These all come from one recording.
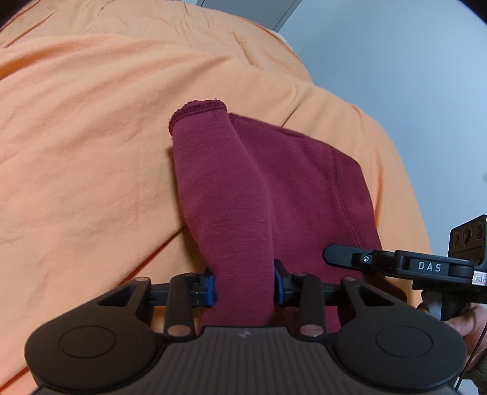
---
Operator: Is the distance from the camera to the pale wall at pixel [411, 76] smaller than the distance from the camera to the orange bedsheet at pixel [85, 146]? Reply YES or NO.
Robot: NO.
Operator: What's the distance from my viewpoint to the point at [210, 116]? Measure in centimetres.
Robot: 13.8 cm.
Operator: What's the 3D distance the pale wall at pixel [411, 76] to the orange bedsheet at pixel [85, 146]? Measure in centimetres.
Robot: 162.5 cm.
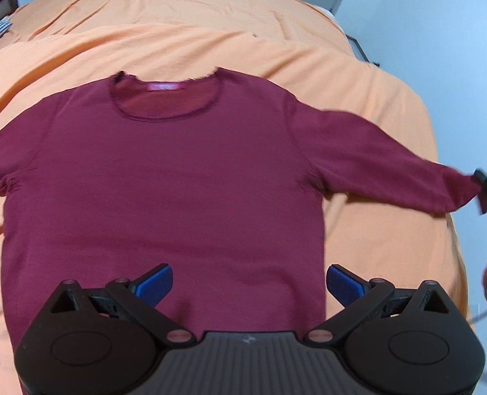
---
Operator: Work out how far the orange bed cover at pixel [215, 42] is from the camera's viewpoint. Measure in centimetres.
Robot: 40.4 cm.
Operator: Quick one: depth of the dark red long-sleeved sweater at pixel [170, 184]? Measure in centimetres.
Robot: 28.4 cm.
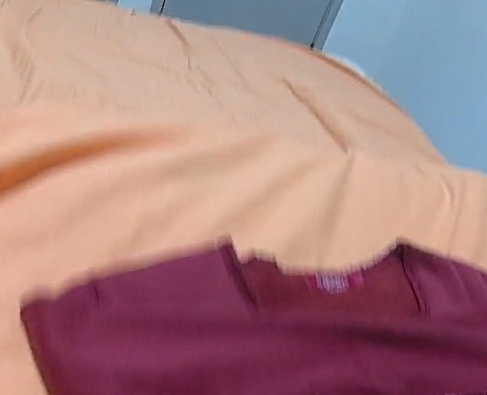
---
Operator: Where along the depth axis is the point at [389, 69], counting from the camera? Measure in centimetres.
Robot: 260.3 cm.
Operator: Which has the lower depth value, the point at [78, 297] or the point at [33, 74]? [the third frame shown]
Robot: The point at [78, 297].
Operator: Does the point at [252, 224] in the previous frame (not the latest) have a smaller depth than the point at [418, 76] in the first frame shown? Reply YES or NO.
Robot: YES.
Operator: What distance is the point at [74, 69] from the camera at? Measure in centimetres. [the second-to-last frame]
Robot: 32.0 cm.
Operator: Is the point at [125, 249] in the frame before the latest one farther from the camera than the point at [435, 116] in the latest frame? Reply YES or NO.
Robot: NO.
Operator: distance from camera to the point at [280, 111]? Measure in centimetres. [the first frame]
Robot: 27.9 cm.
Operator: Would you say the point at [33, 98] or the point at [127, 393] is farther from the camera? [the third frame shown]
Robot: The point at [33, 98].
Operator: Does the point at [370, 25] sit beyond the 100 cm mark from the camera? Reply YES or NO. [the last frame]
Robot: YES.
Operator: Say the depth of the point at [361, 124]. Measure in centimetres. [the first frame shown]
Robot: 40.1 cm.
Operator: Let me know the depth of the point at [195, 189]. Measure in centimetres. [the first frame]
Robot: 12.5 cm.
